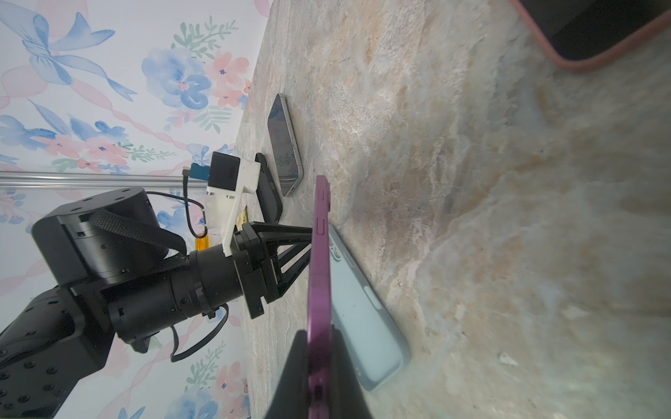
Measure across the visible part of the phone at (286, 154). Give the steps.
Actual span ≈ 15.4 cm
Edge pixels: (275, 98), (293, 190)
Span in the image = sqrt((293 - 275)^2 + (190 - 98)^2) = 94 px
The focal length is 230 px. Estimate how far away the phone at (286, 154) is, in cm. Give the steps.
Distance from the camera = focal length * actual span / span in the image = 230 * 15.4 / 94 = 37.7 cm
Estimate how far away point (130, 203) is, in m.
0.183
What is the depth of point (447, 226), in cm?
15.7
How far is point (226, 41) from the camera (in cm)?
48.6
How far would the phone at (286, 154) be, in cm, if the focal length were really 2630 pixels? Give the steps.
Distance from the camera = focal length * actual span / span in the image = 2630 * 15.4 / 94 = 430.9 cm
